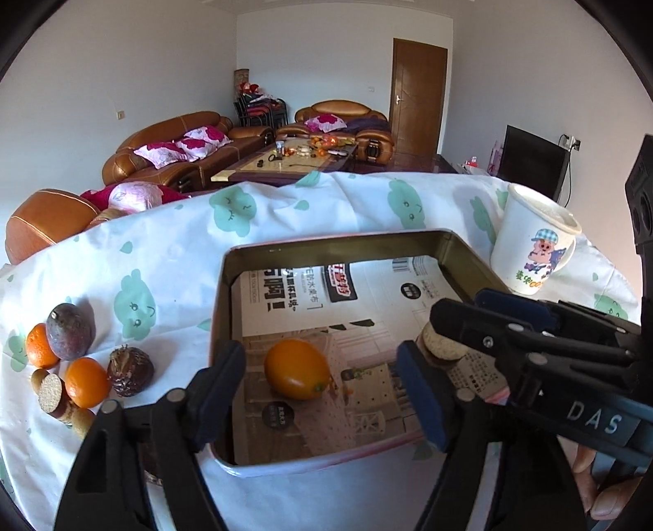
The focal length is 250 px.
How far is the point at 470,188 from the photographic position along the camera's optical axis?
30.0cm

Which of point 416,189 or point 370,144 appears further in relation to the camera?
point 370,144

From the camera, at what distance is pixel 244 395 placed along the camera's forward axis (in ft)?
0.44

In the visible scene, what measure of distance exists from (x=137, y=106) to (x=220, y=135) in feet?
3.71

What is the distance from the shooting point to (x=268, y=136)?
123.99 inches

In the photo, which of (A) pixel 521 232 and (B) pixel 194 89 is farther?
(B) pixel 194 89

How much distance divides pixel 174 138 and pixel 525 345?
3.02 metres

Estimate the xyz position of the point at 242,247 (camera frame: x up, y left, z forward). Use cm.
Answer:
(1.4, 6.2, 18.1)

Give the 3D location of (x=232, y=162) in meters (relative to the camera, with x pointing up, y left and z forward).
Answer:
(1.089, 0.977, 2.364)

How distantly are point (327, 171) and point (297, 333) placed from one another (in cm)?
147.2

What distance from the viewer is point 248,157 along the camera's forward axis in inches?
70.21

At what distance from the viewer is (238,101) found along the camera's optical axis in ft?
10.64

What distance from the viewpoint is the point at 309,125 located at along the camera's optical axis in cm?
316.1

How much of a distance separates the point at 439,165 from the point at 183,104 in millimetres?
3938

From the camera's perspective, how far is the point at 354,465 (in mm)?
107

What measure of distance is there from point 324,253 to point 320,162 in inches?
62.75

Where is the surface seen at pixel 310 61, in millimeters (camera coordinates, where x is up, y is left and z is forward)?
(3377, 233, 3155)

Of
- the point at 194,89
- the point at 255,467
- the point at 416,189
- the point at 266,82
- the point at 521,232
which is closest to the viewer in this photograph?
the point at 255,467

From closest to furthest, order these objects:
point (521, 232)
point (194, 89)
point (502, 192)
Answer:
1. point (521, 232)
2. point (502, 192)
3. point (194, 89)

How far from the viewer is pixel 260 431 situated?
4.63 inches

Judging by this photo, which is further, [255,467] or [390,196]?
[390,196]

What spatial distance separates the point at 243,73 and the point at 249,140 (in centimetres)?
191.8

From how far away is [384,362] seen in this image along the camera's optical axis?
0.522 feet
